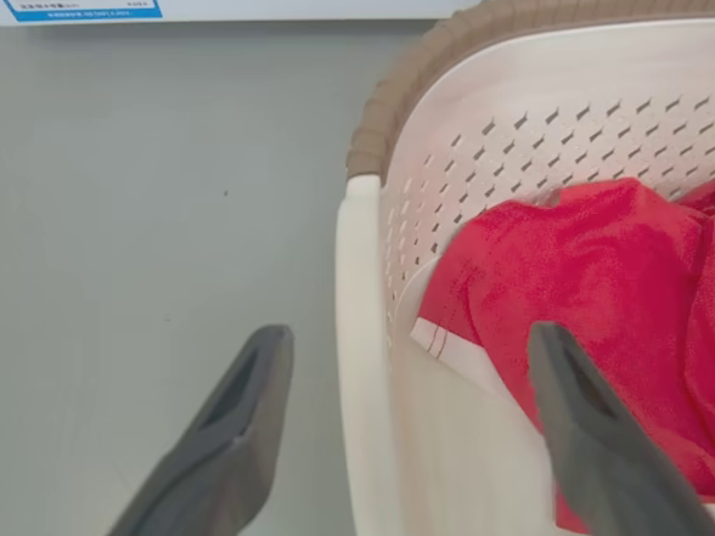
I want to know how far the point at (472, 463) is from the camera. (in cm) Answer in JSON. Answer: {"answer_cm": 27.2}
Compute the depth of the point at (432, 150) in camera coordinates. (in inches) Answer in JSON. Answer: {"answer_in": 8.7}
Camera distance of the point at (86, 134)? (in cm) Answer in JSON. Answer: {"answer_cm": 33.5}
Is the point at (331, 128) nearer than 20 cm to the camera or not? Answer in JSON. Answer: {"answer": false}
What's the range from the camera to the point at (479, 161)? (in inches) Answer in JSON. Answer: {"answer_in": 9.6}
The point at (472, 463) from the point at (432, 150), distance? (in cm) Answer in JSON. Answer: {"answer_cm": 14.6}
